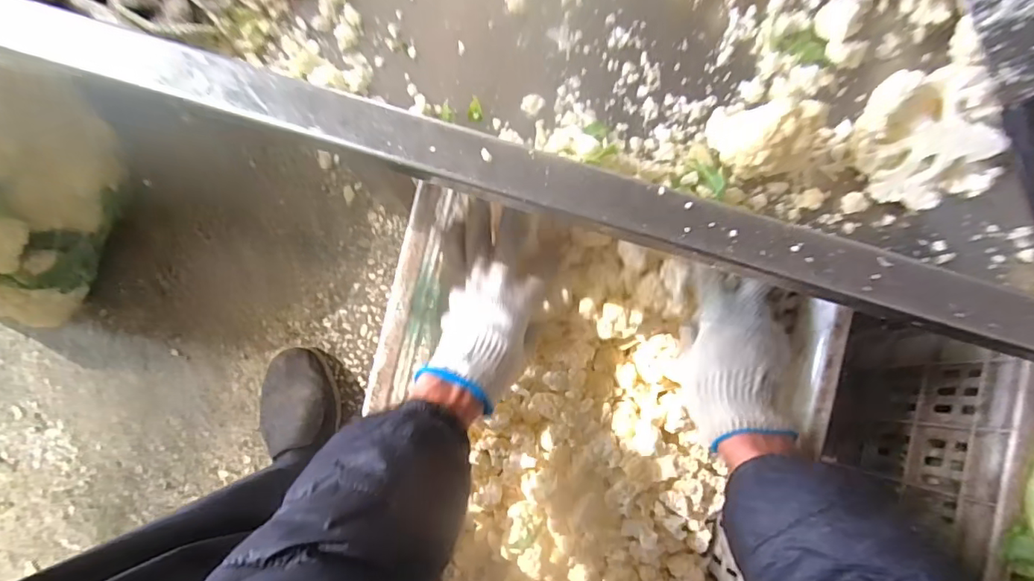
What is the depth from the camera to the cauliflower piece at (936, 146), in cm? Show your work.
Edge pixels: (847, 142), (1006, 142)
Actual span parallel to the image plane ≈ 8.5 cm
Apparent span = 1006 − 847 = 159 px
Focal length ≈ 530 px
Distance from the camera = focal length × actual span / apparent span = 530 × 8.5 / 159 = 28.3 cm
